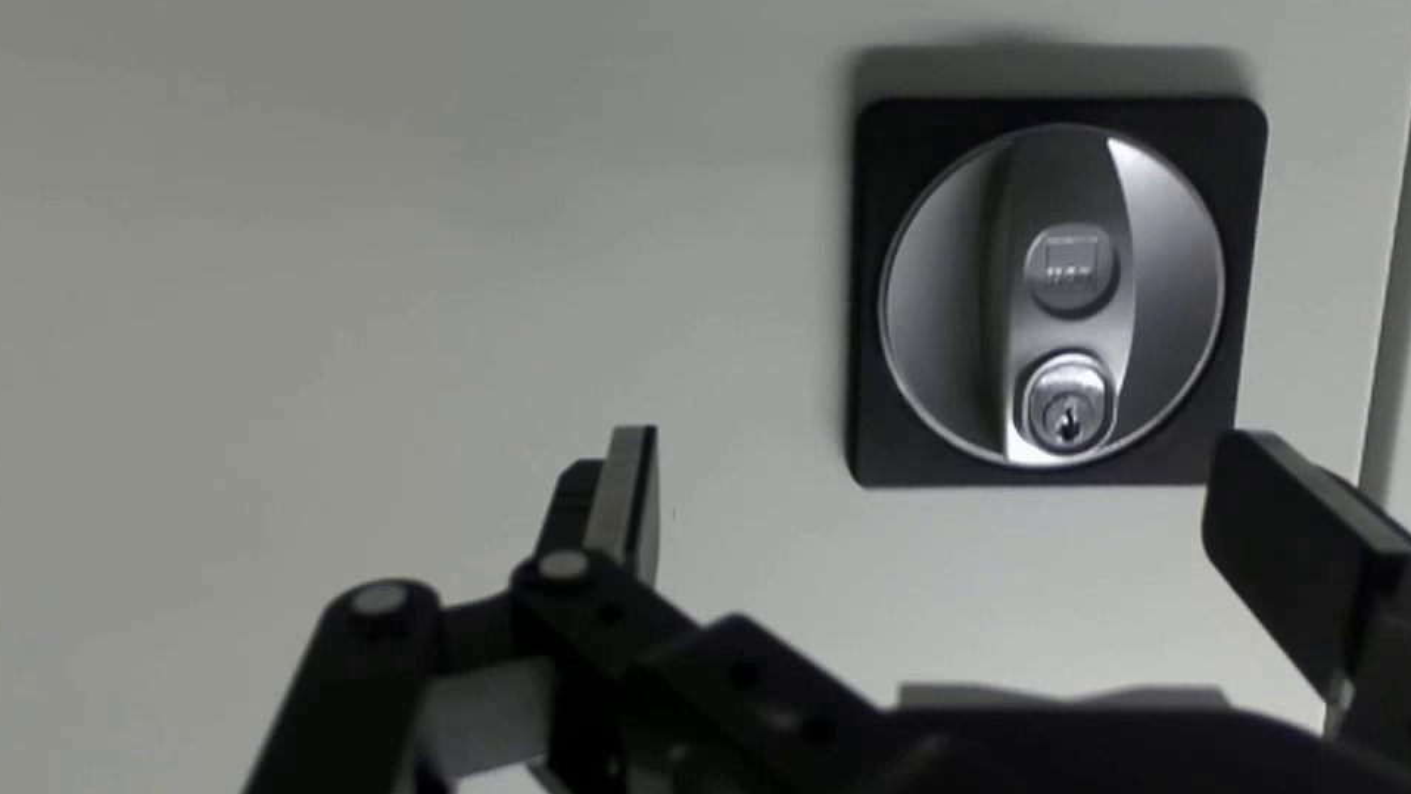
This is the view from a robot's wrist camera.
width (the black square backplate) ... 8.8cm.
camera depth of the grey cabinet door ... 21.6cm.
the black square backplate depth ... 22.4cm.
